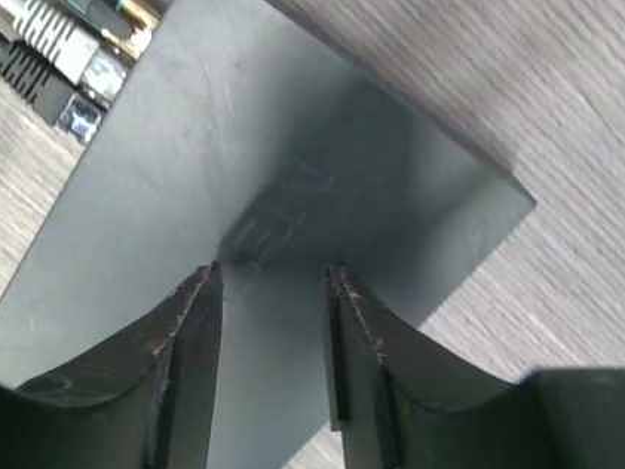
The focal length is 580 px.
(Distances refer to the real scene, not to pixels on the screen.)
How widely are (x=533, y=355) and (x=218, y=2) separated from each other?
0.142m

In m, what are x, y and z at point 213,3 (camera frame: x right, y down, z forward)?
(-0.023, -0.053, 0.129)

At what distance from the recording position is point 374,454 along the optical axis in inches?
3.26

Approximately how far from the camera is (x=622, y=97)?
15.5 cm

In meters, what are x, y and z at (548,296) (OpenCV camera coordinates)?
(0.071, 0.019, 0.180)

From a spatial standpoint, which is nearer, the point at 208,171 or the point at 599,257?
the point at 208,171

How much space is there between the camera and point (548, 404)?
0.037m

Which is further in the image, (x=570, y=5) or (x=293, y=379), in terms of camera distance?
(x=293, y=379)

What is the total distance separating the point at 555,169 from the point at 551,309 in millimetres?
45

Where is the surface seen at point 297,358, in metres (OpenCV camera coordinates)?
(-0.004, 0.035, 0.166)

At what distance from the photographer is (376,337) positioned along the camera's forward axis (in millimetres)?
97

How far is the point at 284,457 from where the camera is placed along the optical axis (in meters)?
0.181

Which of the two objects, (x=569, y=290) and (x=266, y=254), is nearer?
(x=266, y=254)

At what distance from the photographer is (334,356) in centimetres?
14.4

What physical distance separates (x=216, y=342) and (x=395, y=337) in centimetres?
5.9

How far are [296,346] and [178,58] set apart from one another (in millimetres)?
83

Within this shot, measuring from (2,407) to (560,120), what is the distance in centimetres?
15.4

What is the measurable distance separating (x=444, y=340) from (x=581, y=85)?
3.37 inches

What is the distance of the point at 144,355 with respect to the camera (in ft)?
0.286

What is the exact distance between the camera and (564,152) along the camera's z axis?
0.162 m

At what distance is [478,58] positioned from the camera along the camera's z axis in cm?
15.4
